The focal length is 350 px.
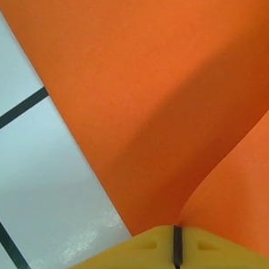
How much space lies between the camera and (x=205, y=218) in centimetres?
9.4

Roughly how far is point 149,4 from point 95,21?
22 mm

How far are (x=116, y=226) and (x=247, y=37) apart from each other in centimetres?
8.7

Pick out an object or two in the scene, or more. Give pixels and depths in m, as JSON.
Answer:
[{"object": "paper", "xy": [156, 61], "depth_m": 0.135}]

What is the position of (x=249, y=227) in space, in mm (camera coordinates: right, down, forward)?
(32, 26, 95)

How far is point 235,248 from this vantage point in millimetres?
76

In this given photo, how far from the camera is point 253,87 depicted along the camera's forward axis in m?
0.131

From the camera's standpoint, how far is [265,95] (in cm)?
13.0

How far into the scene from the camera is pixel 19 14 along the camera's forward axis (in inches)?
5.56

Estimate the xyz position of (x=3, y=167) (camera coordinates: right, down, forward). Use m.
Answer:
(-0.048, 0.012, 0.137)

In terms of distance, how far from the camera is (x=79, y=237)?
133mm

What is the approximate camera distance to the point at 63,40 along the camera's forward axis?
13.9 cm

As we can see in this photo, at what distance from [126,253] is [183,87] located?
7.4 centimetres

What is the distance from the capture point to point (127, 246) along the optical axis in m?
0.081
